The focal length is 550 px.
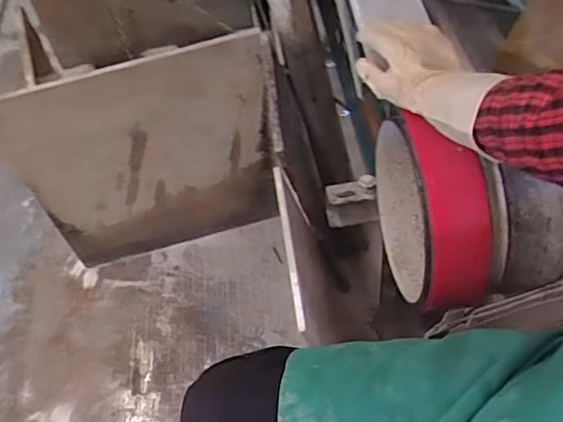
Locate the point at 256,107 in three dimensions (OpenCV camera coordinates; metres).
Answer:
(-0.054, -0.226, 1.196)

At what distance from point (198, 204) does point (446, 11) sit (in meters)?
0.887

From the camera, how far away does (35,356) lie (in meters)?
1.357

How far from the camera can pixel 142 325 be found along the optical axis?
4.533 ft

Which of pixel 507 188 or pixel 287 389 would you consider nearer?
pixel 287 389

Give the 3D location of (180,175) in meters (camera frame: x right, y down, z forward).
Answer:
(-0.242, -0.085, 1.314)

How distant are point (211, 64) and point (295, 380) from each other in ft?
2.300

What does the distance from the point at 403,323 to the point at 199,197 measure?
0.604m

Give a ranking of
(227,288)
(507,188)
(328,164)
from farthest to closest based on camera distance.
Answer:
1. (227,288)
2. (328,164)
3. (507,188)

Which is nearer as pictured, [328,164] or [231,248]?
[328,164]

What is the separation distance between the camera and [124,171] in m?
1.260

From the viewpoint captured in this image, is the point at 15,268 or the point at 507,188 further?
the point at 15,268

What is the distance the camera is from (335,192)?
3.311ft

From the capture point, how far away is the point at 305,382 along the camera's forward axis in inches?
20.82

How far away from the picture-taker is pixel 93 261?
144.8 centimetres

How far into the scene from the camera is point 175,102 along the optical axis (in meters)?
1.125

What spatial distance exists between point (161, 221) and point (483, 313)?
0.907 metres

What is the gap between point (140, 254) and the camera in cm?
146.8

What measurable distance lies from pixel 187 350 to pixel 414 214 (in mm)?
687

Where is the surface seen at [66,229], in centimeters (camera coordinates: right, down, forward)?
(-52.1, 4.6, 133.6)

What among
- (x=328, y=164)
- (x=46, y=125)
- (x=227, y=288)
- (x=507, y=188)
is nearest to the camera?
(x=507, y=188)

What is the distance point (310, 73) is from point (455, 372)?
79.9 centimetres

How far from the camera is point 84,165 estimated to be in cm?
121.3
